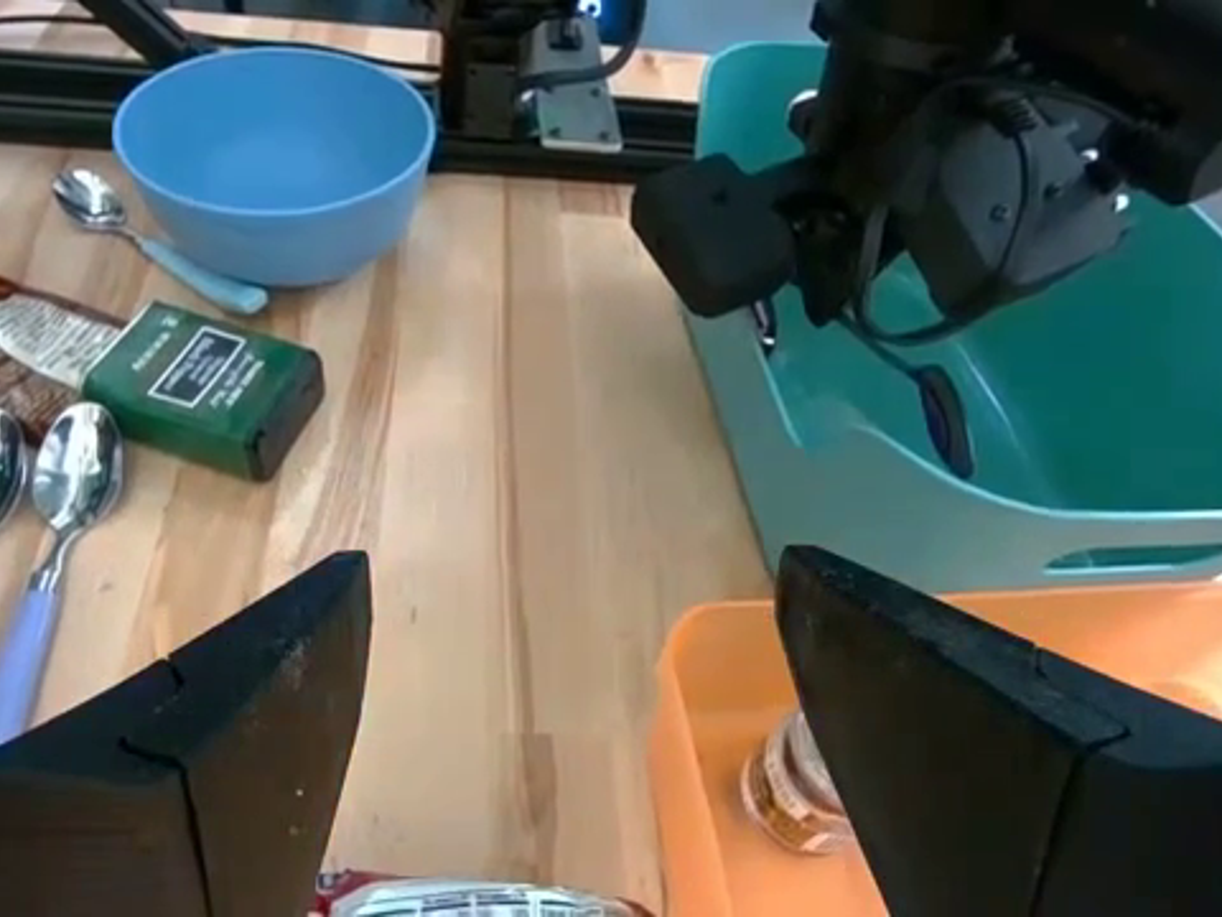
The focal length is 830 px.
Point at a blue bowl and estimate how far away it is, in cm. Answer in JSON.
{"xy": [273, 138], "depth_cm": 45.3}
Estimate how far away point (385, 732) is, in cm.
28.9
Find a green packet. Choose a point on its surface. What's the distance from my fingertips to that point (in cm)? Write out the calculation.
Where the fingertips would meet: pixel (595, 595), depth ≈ 10.9 cm
Green packet: pixel (210, 390), depth ≈ 34.3 cm
Forward = object depth - fingertip depth = 34.3 - 10.9 = 23.4 cm
Right of the fingertips ≈ -13.7 cm
Down from the fingertips ≈ -4.4 cm
Distance = sqrt(forward^2 + right^2 + down^2) = sqrt(23.4^2 + (-13.7)^2 + (-4.4)^2) = 27.5 cm
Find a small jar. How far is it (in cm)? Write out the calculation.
Location: (787, 790)
Edges: (766, 742), (814, 854)
Apparent span = sqrt((814 - 766)^2 + (854 - 742)^2) = 122 px
Real span ≈ 4.0 cm
Depth = focal length * real span / apparent span = 830 * 4.0 / 122 = 27.2 cm
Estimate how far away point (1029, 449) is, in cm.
39.9
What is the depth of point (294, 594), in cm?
9.0
